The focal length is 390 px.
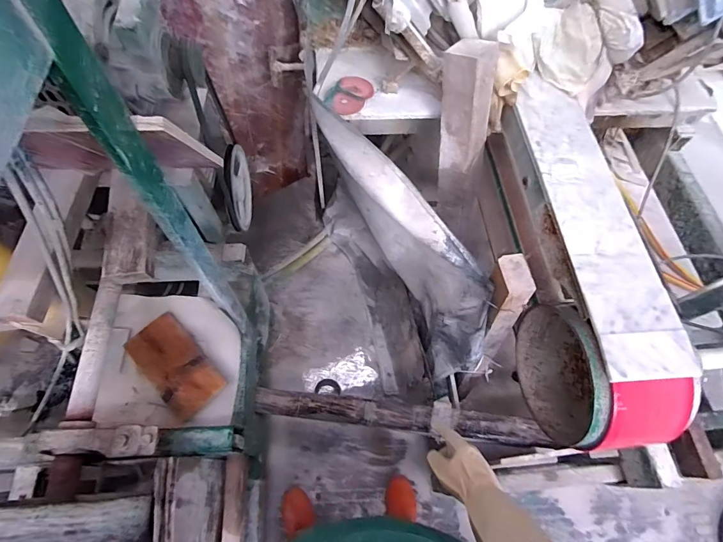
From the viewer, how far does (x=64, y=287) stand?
2.043 ft

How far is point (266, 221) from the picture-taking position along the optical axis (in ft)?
5.07

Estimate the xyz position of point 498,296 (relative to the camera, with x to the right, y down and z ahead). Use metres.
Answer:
(0.253, 0.047, 0.718)

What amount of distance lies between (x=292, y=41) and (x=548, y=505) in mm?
1537

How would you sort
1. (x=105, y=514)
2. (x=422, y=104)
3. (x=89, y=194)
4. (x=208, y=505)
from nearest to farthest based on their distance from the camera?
(x=105, y=514) → (x=89, y=194) → (x=208, y=505) → (x=422, y=104)

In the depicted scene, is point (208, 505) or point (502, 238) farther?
point (502, 238)

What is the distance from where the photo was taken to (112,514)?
0.54 meters

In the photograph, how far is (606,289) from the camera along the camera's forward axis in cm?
65.3

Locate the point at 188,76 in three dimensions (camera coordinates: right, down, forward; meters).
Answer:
(-0.288, -0.324, 0.647)

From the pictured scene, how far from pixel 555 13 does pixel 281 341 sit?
1.16m

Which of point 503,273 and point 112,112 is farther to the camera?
point 503,273

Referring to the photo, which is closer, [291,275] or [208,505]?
[208,505]

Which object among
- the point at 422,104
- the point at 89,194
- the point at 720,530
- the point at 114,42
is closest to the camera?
the point at 114,42

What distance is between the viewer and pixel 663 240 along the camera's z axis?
1564 mm

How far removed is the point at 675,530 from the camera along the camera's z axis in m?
1.16

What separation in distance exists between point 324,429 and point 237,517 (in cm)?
41.9

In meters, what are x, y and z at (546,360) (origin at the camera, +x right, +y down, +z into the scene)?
(0.405, 0.197, 0.852)

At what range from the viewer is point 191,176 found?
0.74 metres

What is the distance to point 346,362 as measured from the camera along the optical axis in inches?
52.42

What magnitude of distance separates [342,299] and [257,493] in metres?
0.66

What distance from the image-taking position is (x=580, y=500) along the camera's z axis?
1.17 m

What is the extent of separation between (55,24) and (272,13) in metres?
0.81

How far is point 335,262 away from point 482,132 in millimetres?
772
